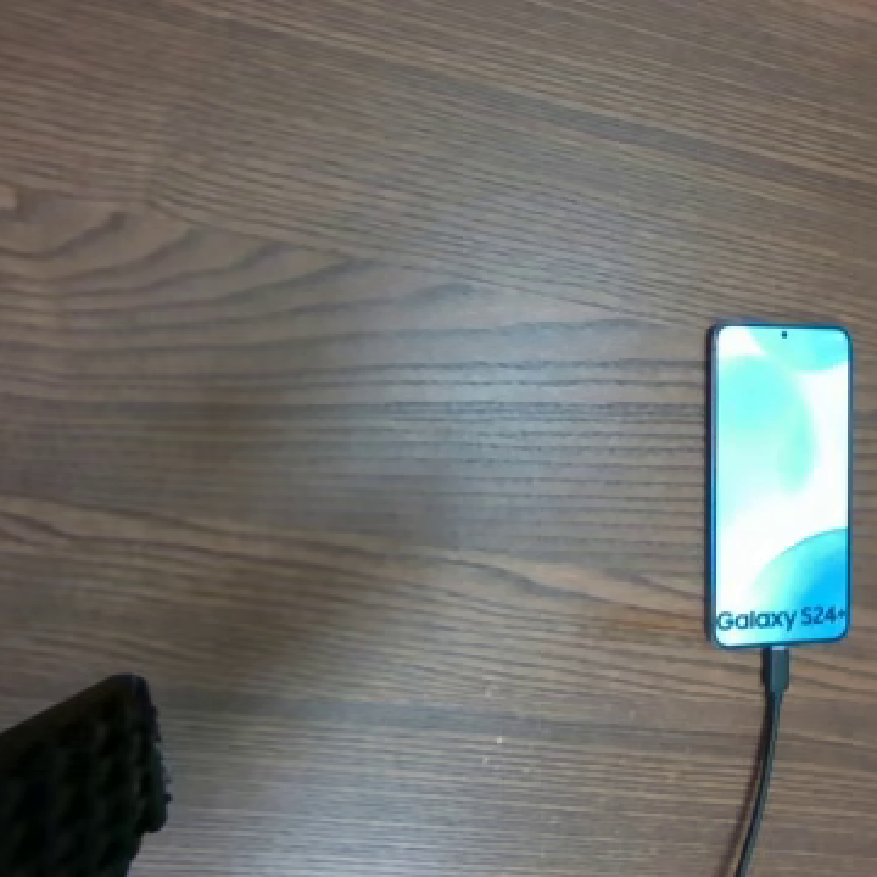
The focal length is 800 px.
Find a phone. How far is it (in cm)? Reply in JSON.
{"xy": [780, 366], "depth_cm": 38.7}
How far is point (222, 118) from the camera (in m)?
0.334
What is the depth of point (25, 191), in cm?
31.7
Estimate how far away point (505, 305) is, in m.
0.364
